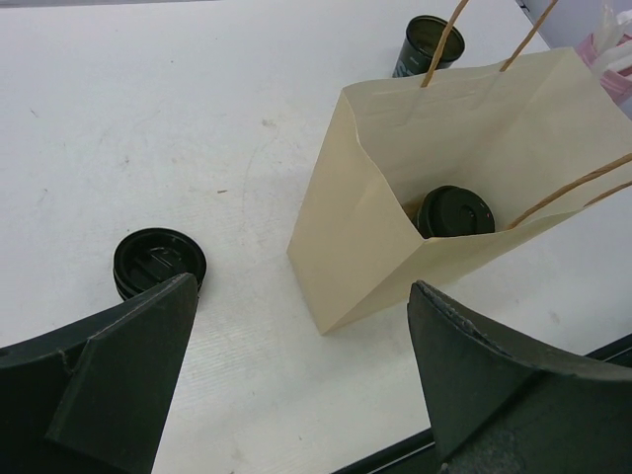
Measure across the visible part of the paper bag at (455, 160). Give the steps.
Actual span ≈ 27.5 cm
Edge pixels: (295, 226), (608, 98)
Apparent span = √((608 - 295)² + (226 - 98)²) = 338 px
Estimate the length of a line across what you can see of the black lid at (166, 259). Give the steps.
Actual span ≈ 8.9 cm
Edge pixels: (113, 267), (203, 255)
Apparent span = √((203 - 113)² + (267 - 255)²) = 91 px
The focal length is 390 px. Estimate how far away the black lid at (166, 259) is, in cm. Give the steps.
Depth = focal length × actual span / apparent span = 390 × 8.9 / 91 = 38.1 cm
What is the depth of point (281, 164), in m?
0.533
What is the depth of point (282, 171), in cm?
52.9
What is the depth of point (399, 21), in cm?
70.4
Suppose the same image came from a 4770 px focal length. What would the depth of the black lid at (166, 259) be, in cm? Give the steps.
Depth = focal length × actual span / apparent span = 4770 × 8.9 / 91 = 466.5 cm
